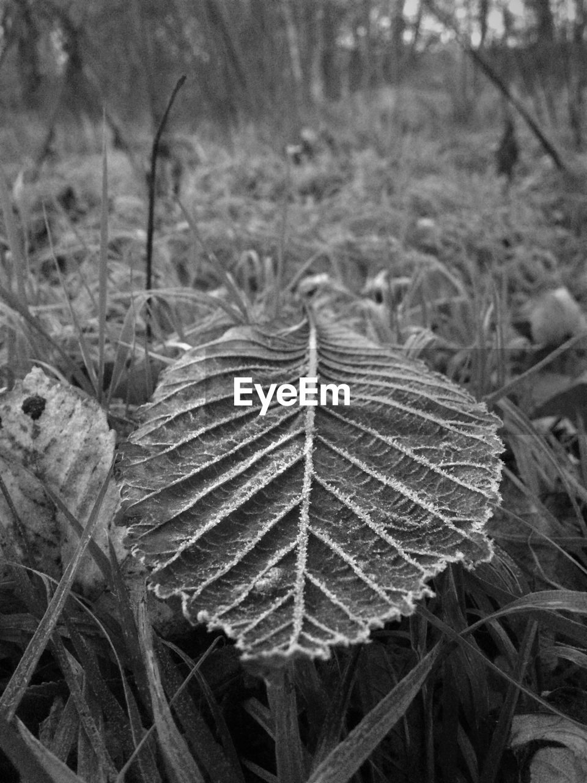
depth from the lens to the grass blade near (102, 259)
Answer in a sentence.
The distance between the lens and the grass blade near (102, 259) is 26.2 cm.

